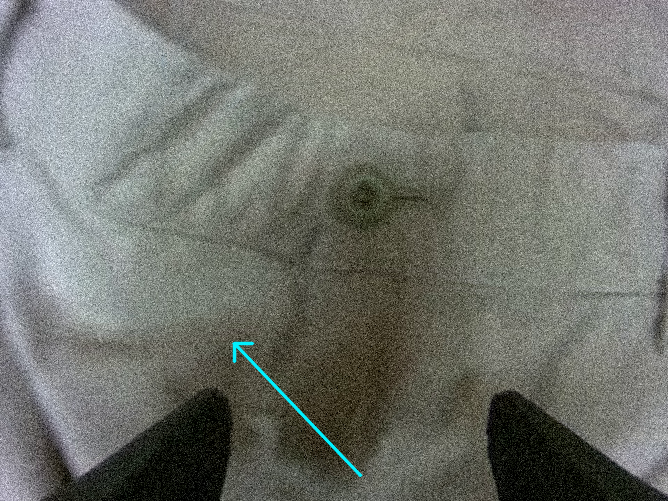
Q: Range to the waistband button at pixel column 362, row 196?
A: About 12.3 cm
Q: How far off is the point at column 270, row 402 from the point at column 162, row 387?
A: About 2.7 cm
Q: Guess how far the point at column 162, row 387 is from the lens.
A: About 11.5 cm
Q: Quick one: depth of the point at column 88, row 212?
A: About 11.9 cm
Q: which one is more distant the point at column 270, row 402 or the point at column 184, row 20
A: The point at column 184, row 20
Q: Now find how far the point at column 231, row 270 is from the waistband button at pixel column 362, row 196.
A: About 4.0 cm
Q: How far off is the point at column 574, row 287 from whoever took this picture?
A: About 12.7 cm
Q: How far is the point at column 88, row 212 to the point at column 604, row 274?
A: About 14.5 cm
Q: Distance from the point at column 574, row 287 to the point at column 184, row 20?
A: About 14.7 cm
